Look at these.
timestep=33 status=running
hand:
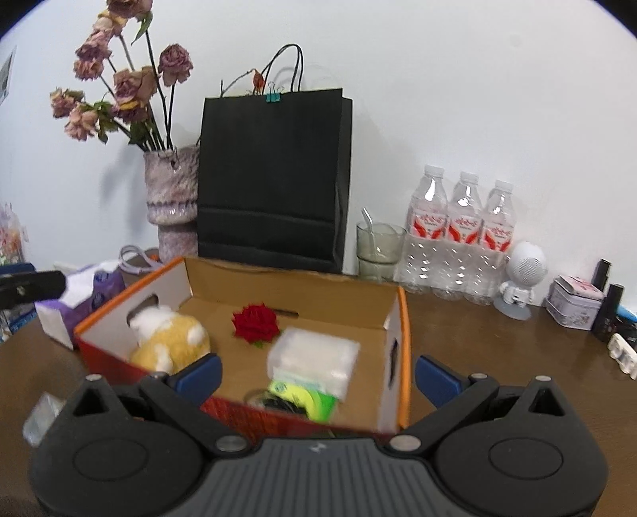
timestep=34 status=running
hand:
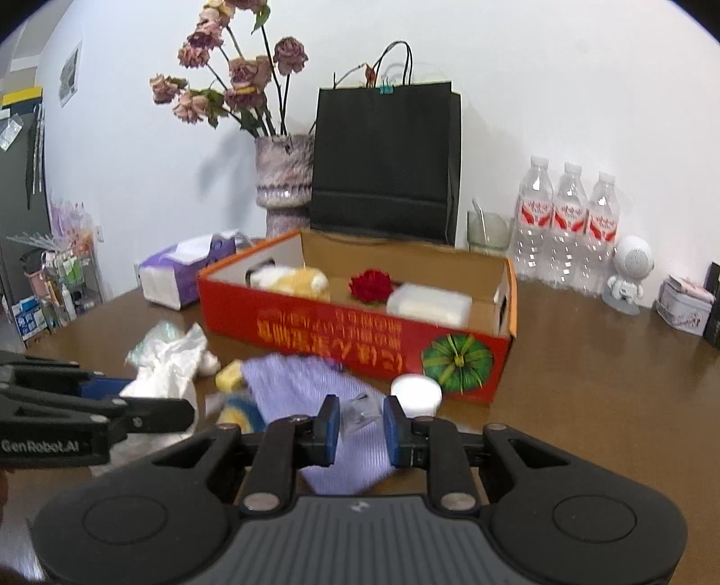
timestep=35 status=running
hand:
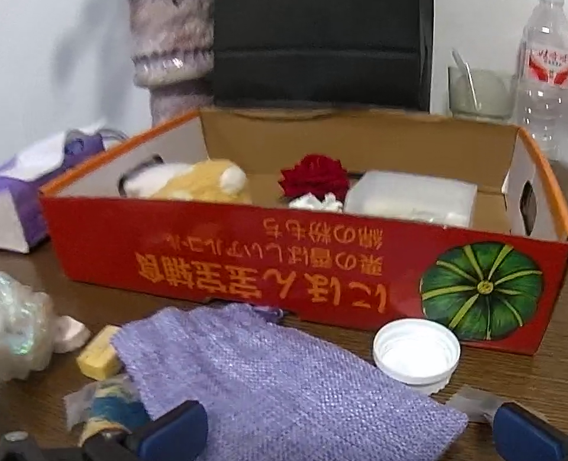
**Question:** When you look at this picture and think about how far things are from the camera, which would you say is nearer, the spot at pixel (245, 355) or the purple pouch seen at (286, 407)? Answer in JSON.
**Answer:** {"result": "purple pouch seen at (286, 407)"}

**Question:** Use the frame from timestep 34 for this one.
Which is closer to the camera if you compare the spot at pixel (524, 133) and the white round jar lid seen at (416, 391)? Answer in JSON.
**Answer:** {"result": "white round jar lid seen at (416, 391)"}

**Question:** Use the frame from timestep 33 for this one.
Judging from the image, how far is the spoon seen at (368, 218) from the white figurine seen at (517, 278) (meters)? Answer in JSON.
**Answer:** {"result_m": 0.297}

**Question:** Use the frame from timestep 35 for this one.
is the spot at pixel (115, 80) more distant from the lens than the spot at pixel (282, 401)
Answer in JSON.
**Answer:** {"result": true}

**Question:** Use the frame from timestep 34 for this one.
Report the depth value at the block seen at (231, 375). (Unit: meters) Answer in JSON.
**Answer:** {"result_m": 0.283}

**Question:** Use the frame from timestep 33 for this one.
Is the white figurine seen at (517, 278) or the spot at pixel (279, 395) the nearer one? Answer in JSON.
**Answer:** {"result": "spot at pixel (279, 395)"}

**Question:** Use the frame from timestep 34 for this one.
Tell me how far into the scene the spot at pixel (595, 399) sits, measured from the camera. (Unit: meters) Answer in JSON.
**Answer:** {"result_m": 0.267}

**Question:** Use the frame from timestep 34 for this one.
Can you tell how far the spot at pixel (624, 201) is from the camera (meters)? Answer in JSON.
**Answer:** {"result_m": 0.434}

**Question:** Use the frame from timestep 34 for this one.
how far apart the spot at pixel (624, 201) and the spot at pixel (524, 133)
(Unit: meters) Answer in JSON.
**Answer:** {"result_m": 0.224}

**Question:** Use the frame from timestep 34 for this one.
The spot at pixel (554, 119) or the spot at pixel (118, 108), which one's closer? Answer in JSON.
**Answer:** {"result": "spot at pixel (554, 119)"}

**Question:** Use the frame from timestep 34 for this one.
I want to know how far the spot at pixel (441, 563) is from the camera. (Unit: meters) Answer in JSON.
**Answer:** {"result_m": 0.040}

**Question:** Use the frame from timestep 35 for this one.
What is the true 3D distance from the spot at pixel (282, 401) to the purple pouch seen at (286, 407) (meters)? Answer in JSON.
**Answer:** {"result_m": 0.004}

